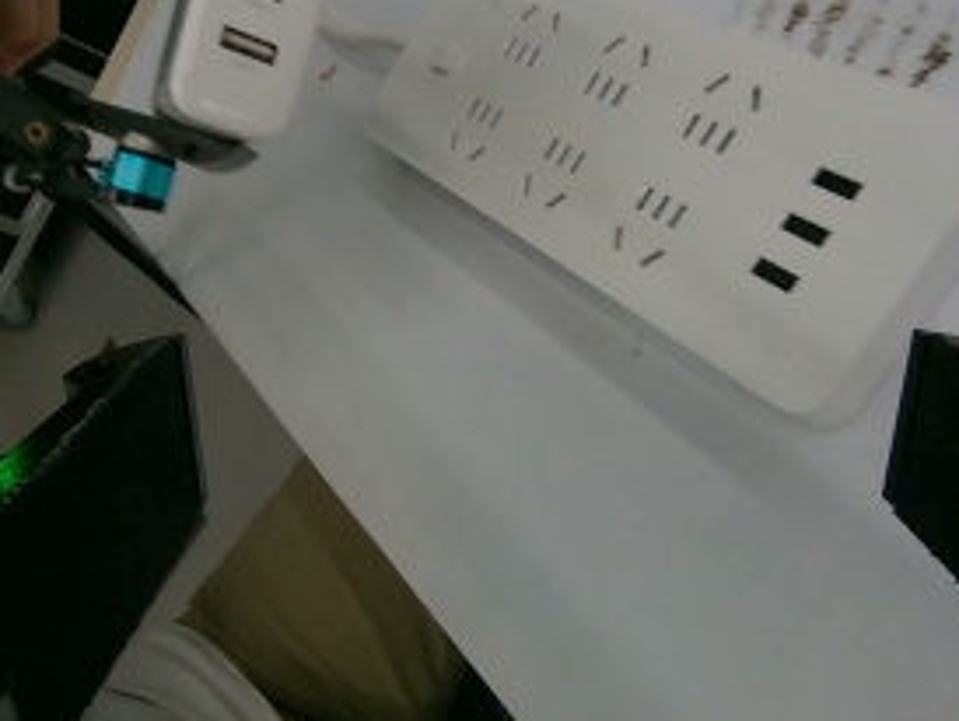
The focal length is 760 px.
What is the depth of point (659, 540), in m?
0.23
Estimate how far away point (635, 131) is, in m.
0.24
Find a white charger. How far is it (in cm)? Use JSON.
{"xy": [246, 15], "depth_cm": 16.9}
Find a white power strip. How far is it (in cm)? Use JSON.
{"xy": [764, 190], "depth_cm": 20.7}
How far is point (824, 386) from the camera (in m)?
0.19
